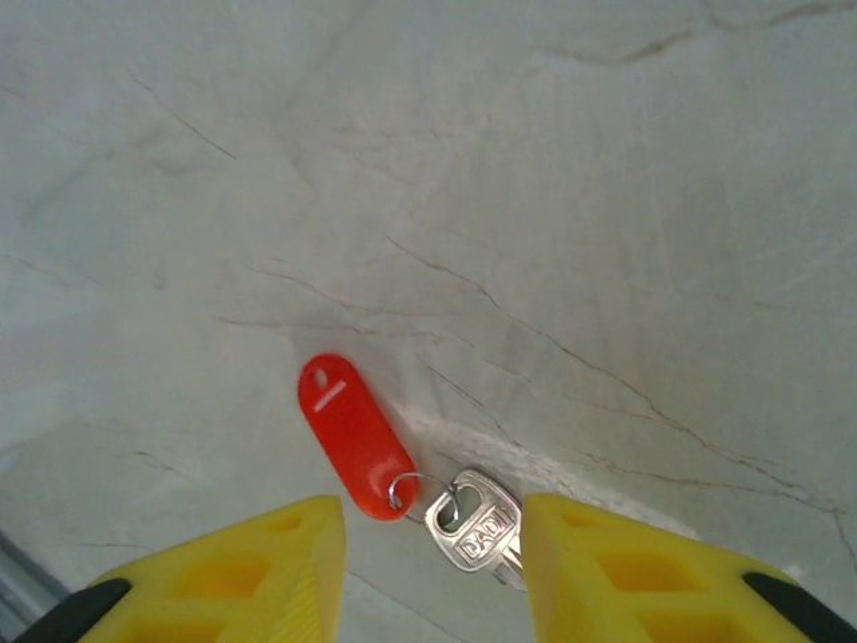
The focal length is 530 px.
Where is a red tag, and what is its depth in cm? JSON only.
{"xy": [362, 445], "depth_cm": 13.8}
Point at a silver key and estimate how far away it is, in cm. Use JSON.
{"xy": [486, 541], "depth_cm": 12.5}
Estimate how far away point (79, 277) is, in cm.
20.3
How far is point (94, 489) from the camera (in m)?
0.218
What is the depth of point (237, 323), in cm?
16.2
